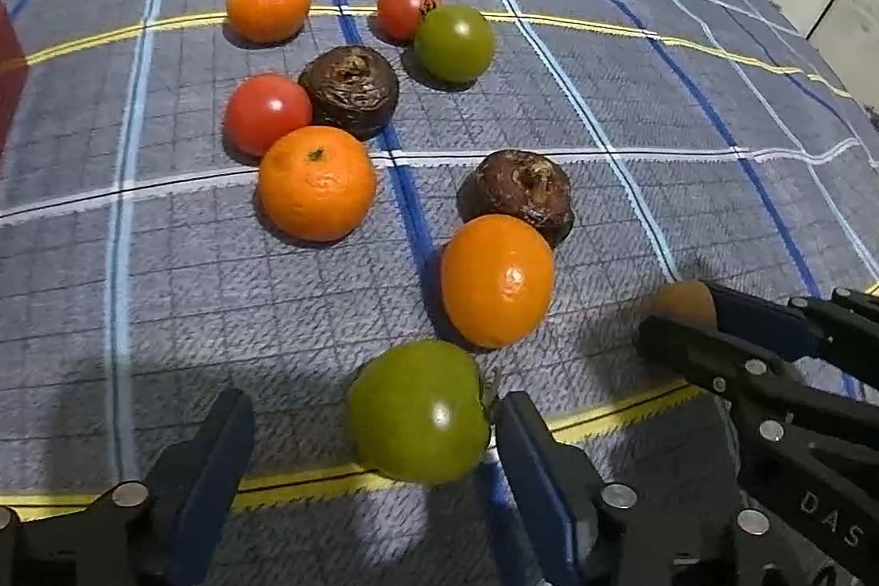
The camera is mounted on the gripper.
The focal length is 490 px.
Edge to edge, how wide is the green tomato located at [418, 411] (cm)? about 3.4 cm
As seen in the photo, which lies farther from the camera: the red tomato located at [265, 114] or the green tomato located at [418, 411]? the red tomato
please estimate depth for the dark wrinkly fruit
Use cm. about 15.2 cm
